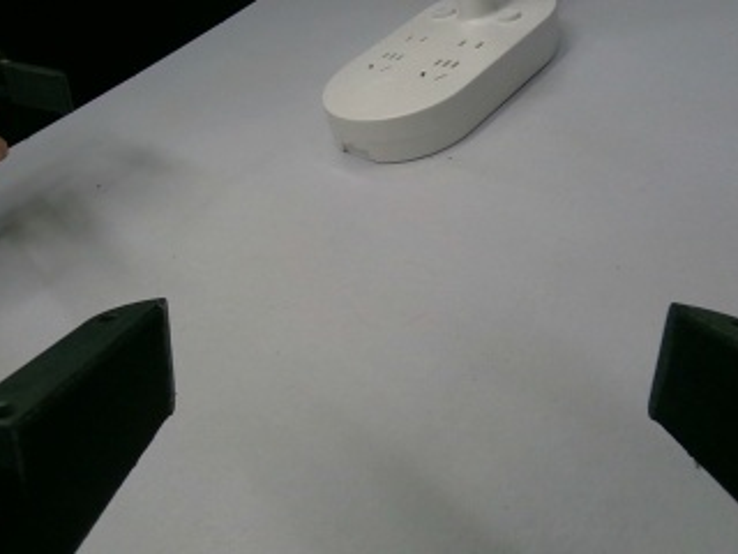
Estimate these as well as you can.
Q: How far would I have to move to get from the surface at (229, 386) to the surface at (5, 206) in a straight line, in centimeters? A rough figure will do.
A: 33cm
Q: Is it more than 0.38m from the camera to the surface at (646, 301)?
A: No
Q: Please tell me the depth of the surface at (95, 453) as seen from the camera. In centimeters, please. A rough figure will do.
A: 7cm
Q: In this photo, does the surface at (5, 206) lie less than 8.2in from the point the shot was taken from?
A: No
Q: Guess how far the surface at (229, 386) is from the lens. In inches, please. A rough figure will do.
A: 9in
